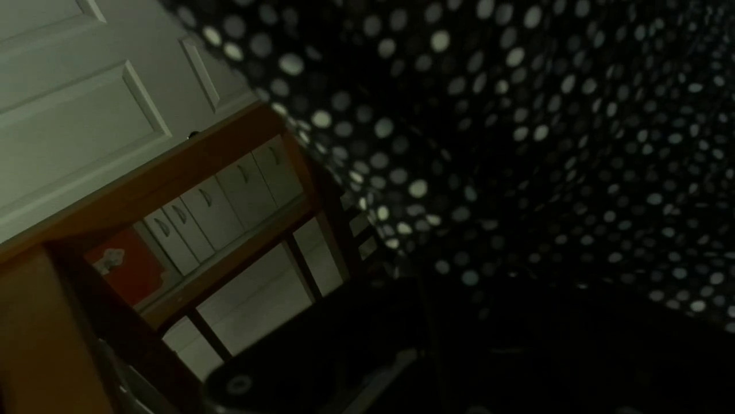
So how far is the spot at pixel (196, 256) from the spot at pixel (114, 218) in metres? Answer in a sentence. Measured point to point, the spot at pixel (196, 256) and the spot at pixel (114, 218) are 1.45 metres apart.
What is the distance between the camera and the spot at pixel (267, 278) in metres? Answer in a sentence. In camera coordinates, the spot at pixel (267, 278) has a depth of 2.14 metres.
Please report the distance between the lens and the spot at pixel (55, 264). Use metres. Answer in a sentence. The spot at pixel (55, 264) has a depth from the camera of 0.67 metres.
